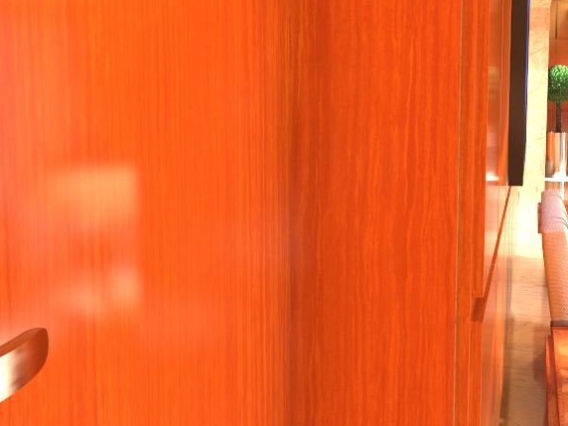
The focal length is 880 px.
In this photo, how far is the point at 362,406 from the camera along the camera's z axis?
176cm

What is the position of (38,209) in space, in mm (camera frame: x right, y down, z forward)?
(-237, -4, 842)

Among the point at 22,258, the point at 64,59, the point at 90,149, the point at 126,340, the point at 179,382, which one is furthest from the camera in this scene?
the point at 179,382

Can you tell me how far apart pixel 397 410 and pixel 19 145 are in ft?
3.73

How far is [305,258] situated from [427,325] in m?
0.27

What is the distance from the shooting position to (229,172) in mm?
1386

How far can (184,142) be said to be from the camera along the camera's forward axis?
3.93ft

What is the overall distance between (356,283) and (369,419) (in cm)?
27

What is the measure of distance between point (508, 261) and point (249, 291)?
2.91 metres

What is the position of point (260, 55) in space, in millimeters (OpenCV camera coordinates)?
(-41, -274, 1523)

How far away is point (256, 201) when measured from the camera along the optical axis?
1.53 m

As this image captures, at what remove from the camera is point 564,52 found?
64.5ft

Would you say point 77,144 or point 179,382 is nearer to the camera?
point 77,144

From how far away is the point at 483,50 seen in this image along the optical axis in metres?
1.68

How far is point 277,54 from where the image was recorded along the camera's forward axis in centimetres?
162

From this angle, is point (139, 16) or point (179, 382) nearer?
point (139, 16)

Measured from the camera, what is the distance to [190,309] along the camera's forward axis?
4.07 feet

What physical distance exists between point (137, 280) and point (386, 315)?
76 centimetres

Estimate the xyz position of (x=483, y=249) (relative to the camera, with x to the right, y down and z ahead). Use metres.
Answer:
(0.39, 0.07, 1.73)

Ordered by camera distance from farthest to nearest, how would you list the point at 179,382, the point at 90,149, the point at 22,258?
the point at 179,382 → the point at 90,149 → the point at 22,258

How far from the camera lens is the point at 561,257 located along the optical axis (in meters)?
3.60

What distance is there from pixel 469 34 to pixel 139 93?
80 centimetres

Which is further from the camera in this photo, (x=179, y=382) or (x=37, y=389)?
(x=179, y=382)
